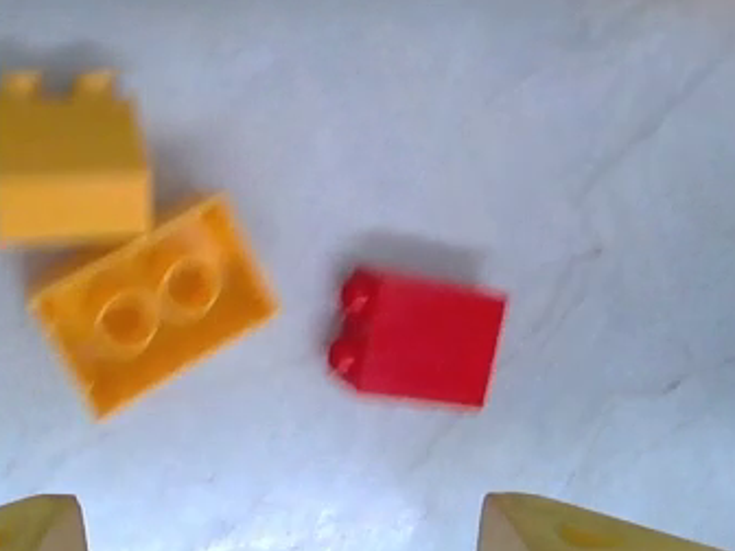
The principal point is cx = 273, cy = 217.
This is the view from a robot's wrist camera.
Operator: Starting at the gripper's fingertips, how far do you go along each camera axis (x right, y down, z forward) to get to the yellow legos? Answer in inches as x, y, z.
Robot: (-1.3, -1.0, 3.7)
